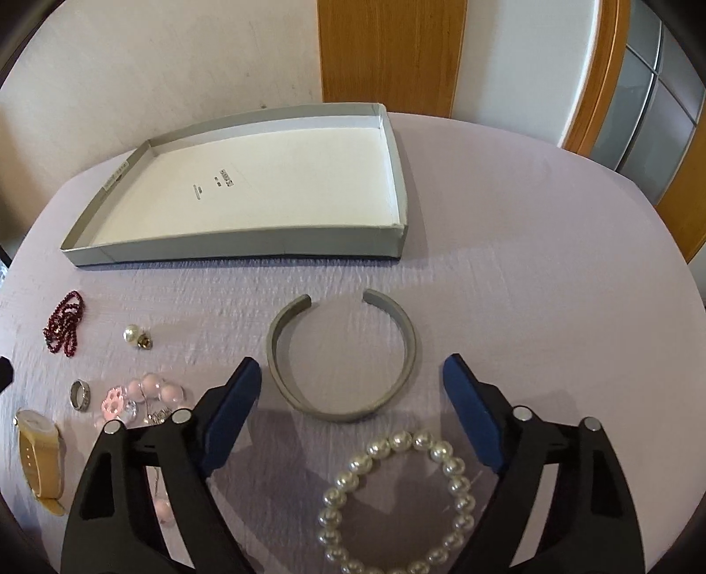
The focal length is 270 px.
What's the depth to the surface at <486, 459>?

Roughly 6.3 centimetres.

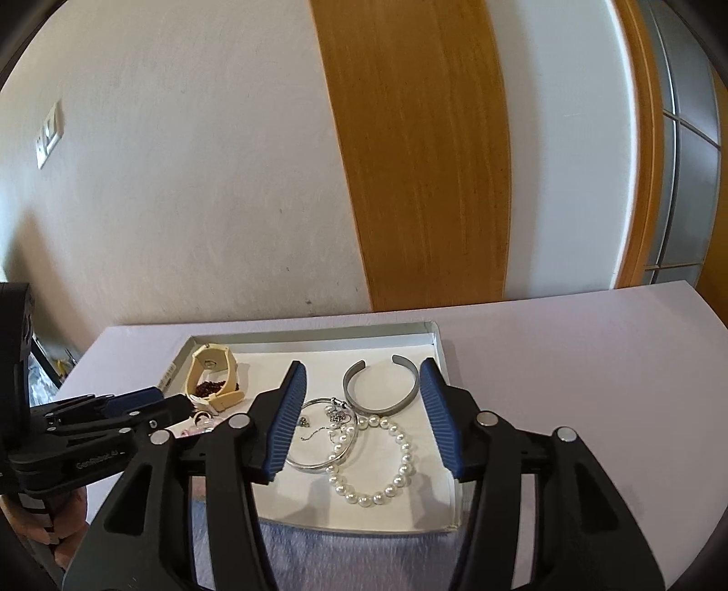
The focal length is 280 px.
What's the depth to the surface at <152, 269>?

Roughly 36.1 centimetres.

